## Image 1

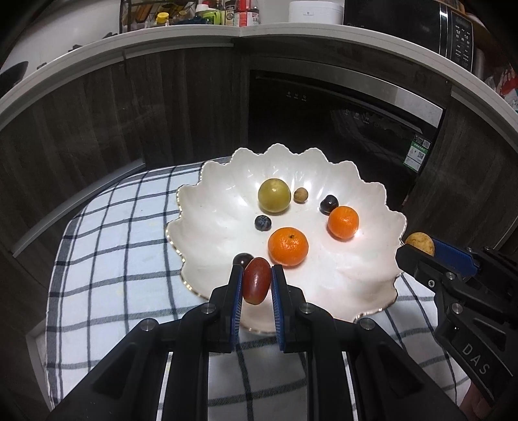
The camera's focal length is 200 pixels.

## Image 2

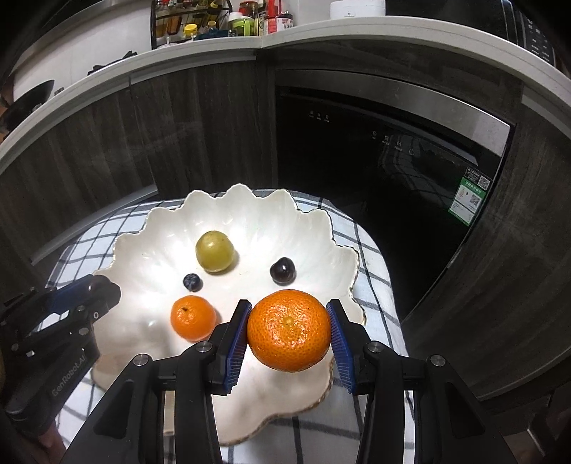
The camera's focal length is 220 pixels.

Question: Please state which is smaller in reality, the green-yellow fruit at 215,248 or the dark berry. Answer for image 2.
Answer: dark berry

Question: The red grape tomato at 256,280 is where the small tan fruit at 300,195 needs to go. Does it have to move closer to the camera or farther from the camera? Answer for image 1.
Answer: closer

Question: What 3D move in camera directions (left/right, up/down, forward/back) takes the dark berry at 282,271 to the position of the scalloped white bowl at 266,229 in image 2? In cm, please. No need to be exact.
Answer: left 2, up 5, forward 4

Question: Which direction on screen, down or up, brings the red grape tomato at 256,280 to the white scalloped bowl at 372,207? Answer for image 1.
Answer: up

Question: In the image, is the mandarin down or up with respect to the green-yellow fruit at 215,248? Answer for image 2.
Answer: down

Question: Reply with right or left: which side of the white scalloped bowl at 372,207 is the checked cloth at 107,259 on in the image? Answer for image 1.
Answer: left

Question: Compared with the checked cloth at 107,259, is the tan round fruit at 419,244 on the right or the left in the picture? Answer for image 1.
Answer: right

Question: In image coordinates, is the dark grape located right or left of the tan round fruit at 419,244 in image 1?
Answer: left

